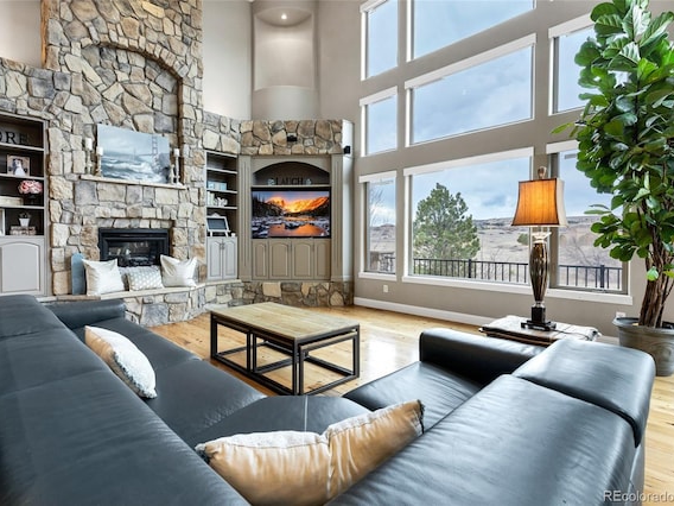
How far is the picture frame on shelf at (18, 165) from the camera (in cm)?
443.0
